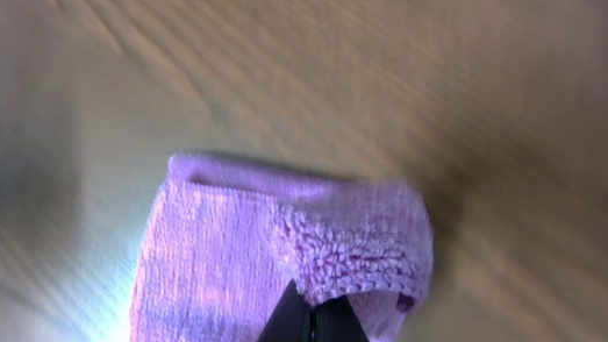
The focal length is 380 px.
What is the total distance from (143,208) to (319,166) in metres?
0.126

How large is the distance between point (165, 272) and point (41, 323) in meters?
0.104

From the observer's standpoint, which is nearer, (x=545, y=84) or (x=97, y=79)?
(x=545, y=84)

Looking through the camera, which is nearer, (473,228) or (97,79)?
(473,228)

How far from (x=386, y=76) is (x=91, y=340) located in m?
0.268

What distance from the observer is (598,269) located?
0.209m

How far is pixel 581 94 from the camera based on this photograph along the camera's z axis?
0.721 feet

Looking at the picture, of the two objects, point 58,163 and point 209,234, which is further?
point 58,163

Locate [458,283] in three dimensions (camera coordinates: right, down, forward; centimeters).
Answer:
(9.2, 6.7, 22.2)

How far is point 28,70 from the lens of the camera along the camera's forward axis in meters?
0.292

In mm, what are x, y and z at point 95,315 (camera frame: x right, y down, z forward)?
(-144, 100, 262)

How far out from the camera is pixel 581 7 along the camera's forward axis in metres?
0.224

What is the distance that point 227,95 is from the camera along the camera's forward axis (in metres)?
0.260

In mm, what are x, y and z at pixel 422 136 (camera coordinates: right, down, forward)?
(74, -21, 234)

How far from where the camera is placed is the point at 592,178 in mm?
215

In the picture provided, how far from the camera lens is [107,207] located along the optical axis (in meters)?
0.269

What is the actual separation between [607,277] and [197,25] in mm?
304

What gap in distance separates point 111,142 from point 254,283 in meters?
0.145

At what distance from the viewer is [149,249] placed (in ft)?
0.844

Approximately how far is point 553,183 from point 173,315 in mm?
251

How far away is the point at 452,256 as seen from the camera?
0.224 meters
